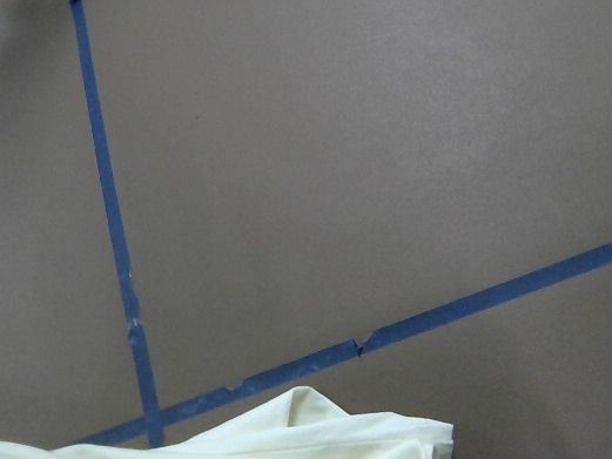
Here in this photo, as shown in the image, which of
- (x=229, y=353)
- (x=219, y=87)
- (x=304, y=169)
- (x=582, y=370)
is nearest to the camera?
(x=582, y=370)

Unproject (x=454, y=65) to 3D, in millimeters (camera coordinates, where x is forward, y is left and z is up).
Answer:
(341, -94, 105)

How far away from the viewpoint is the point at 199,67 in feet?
1.29

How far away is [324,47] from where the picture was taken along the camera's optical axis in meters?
0.37

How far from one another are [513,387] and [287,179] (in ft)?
0.58

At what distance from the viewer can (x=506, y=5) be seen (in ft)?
1.13

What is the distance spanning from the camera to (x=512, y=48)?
334 mm

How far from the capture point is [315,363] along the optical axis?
30.6 centimetres

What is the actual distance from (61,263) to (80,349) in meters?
0.06

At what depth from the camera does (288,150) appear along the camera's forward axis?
0.35 meters

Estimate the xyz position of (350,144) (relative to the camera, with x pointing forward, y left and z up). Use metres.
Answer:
(0.342, -0.028, 0.054)

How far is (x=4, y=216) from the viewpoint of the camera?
0.40 meters

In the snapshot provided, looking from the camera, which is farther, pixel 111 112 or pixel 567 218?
pixel 111 112

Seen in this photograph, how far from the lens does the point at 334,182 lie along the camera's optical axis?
33.7cm

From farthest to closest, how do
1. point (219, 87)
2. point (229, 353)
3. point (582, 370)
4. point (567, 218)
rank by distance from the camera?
point (219, 87), point (229, 353), point (567, 218), point (582, 370)

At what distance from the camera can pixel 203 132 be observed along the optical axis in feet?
1.23

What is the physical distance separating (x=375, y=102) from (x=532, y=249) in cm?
13.3

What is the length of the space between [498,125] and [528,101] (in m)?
0.02

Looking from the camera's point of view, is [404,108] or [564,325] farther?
[404,108]

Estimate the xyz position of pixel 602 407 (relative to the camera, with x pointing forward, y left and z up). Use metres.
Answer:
(0.262, -0.144, -0.087)

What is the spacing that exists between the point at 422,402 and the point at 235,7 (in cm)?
30.4

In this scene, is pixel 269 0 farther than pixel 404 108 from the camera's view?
Yes

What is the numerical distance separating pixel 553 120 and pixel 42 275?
34.1cm
